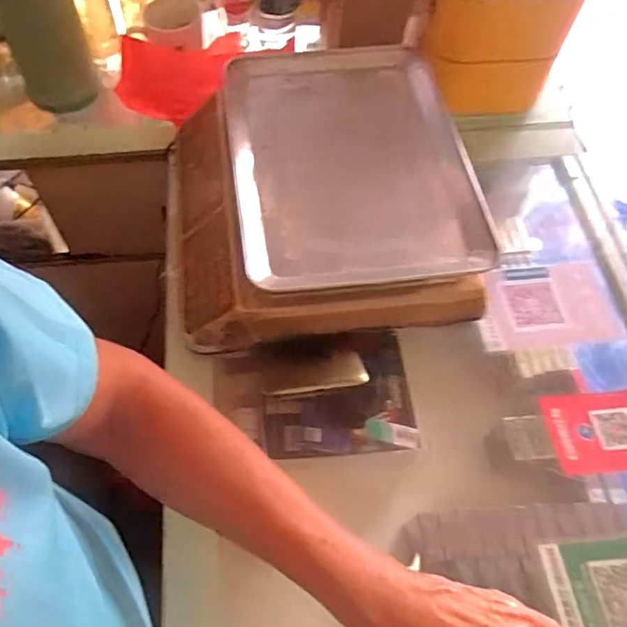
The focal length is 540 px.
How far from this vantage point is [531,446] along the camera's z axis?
0.711 meters

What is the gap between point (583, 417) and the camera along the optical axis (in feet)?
1.895

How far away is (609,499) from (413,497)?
250 millimetres

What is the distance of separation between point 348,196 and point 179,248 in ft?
0.856

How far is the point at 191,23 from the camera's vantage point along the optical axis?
0.722 meters

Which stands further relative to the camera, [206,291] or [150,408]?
[206,291]

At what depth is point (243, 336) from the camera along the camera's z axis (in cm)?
53.4

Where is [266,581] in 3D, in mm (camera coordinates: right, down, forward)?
(-54, 301, 603)

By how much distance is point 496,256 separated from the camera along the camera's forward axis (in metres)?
0.506

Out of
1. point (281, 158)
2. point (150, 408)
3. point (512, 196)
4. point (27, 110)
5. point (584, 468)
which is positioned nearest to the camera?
point (150, 408)

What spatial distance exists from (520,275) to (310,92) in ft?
1.079

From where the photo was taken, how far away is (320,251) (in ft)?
2.607

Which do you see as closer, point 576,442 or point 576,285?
point 576,442

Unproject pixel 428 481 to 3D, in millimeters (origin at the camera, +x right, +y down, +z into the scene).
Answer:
(168, 251, 826)

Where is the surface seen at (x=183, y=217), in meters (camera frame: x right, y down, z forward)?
(-0.151, -0.110, 0.612)

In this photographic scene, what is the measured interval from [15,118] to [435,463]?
0.934 meters

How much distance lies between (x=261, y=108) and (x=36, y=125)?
53.7 centimetres

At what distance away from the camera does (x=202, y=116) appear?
27.02 inches

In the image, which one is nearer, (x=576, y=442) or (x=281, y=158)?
(x=576, y=442)

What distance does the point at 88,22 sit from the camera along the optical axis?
2.469ft

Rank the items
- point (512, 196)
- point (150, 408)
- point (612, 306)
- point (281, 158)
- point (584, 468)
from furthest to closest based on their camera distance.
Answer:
point (512, 196)
point (281, 158)
point (612, 306)
point (584, 468)
point (150, 408)

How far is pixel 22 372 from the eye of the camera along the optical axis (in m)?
0.246

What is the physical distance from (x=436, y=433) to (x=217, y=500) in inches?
20.87
